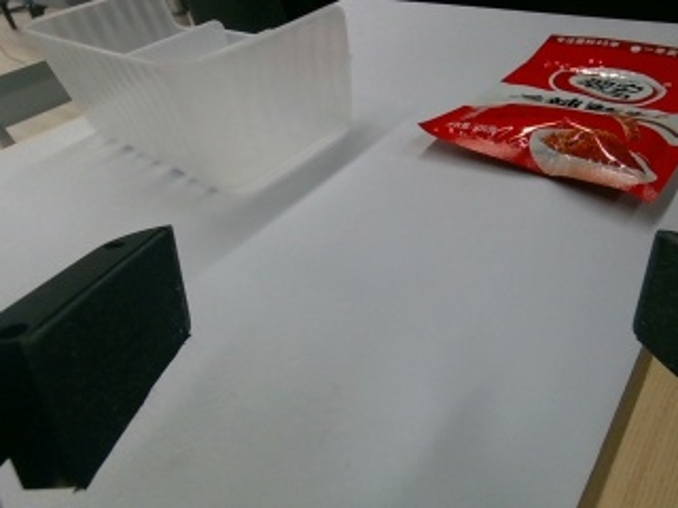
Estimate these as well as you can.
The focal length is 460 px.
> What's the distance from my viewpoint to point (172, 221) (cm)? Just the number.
30.7
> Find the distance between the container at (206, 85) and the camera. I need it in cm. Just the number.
25.9
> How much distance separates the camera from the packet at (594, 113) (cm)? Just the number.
28.8
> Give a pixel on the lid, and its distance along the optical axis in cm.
not found
